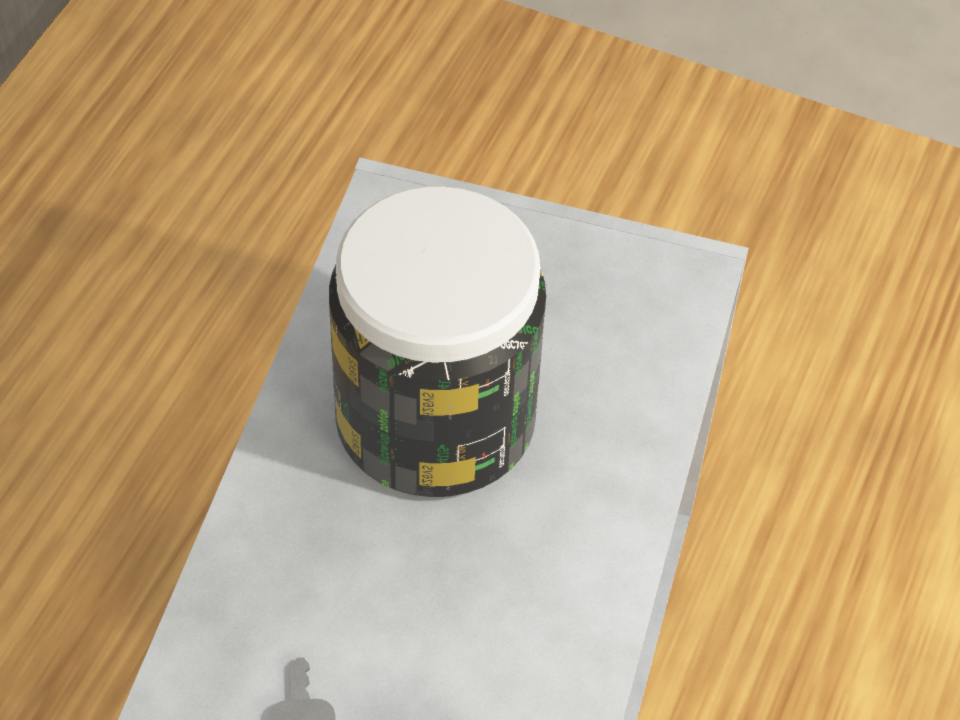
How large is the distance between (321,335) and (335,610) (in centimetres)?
13.9

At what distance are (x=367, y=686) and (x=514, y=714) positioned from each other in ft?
0.19

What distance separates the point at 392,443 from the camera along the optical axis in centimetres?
80.1

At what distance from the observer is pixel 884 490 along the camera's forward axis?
1119 mm

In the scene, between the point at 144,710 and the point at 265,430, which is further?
the point at 265,430

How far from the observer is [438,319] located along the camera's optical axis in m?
0.75

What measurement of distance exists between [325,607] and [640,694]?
0.28 m

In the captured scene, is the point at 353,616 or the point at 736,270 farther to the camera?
the point at 736,270

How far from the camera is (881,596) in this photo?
42.46 inches

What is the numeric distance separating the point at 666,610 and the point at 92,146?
0.48 m

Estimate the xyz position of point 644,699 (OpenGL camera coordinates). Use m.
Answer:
(0.086, -0.178, -1.038)

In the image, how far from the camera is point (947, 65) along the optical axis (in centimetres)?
220.9

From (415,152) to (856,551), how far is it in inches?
15.06

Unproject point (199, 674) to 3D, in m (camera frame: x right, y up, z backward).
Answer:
(-0.111, -0.124, -0.783)

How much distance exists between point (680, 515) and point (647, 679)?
10.1cm

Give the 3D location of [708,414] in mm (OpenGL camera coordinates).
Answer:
(117, -28, -1017)

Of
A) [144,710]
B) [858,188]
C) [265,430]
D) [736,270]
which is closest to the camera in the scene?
[144,710]

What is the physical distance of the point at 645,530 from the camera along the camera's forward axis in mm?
827

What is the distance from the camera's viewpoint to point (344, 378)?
2.606 ft

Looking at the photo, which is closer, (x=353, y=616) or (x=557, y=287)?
(x=353, y=616)

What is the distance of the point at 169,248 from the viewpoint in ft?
3.97

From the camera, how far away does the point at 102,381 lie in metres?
1.15

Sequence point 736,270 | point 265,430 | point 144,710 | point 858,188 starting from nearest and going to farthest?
point 144,710 → point 265,430 → point 736,270 → point 858,188
